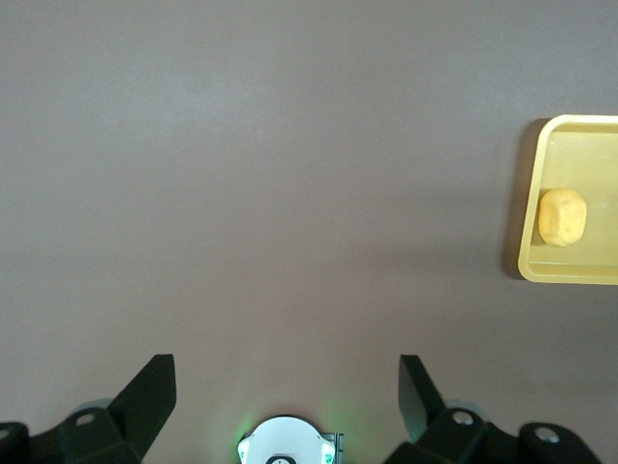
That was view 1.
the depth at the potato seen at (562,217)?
Approximately 567 mm
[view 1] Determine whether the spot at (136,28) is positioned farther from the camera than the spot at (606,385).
No
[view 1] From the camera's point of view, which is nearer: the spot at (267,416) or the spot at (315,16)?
The spot at (315,16)
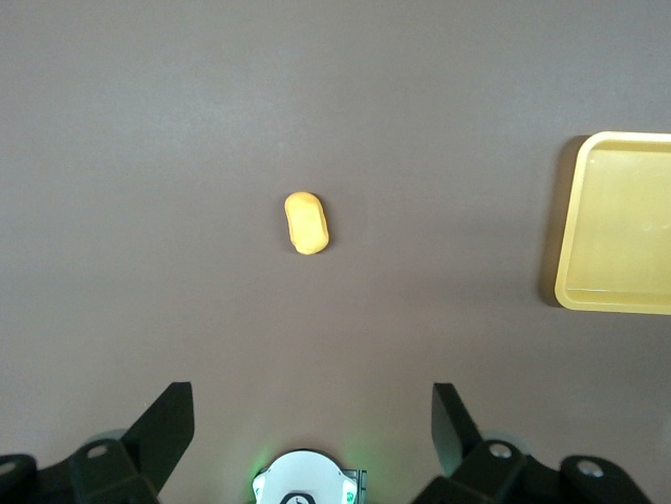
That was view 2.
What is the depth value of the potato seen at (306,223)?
Approximately 573 mm
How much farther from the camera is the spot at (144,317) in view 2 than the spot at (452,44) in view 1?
105 mm
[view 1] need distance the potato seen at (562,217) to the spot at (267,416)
Approximately 607 mm
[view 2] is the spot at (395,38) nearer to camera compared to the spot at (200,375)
Yes
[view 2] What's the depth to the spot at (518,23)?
Approximately 549 mm
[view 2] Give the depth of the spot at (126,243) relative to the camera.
Approximately 633 mm
